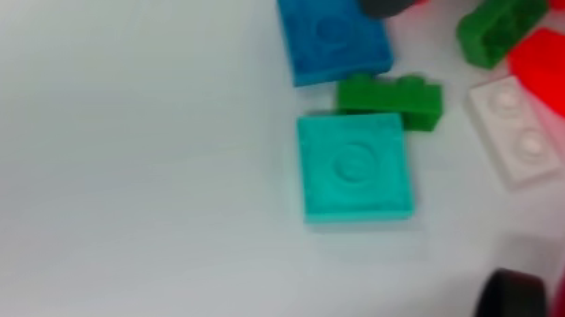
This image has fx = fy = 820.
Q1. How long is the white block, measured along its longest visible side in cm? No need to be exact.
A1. 3cm.

